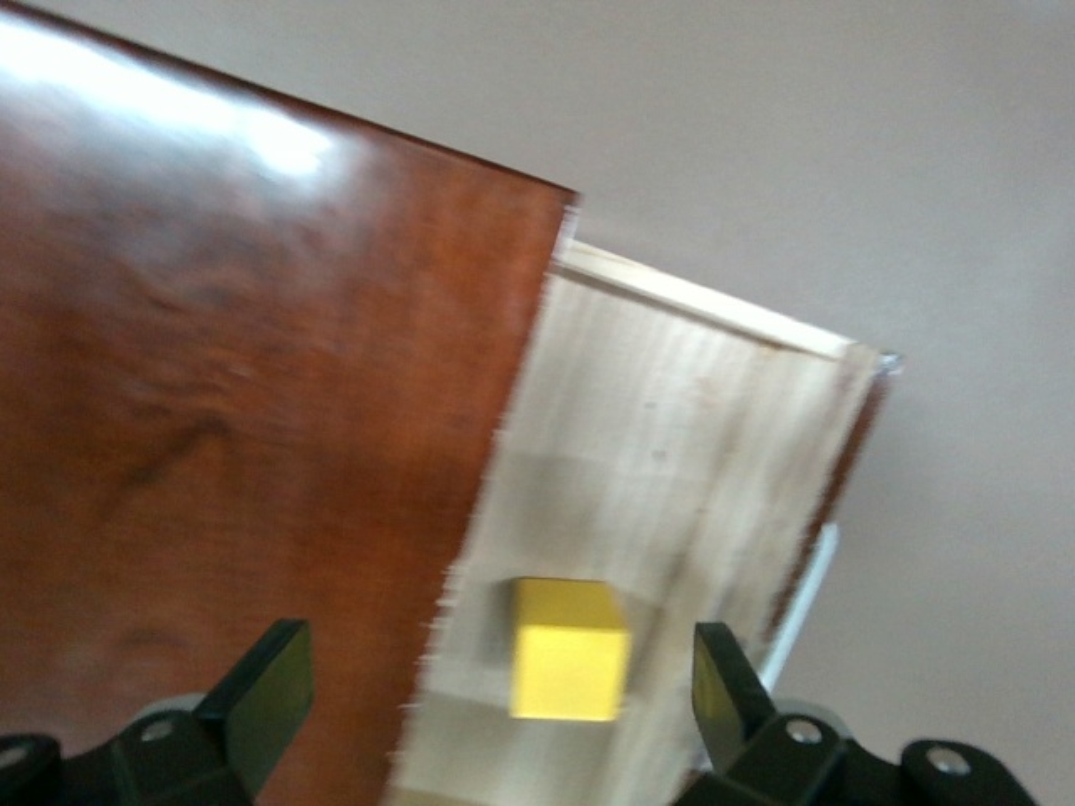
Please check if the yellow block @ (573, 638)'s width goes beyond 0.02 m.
Yes

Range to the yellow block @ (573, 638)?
~29.7 cm

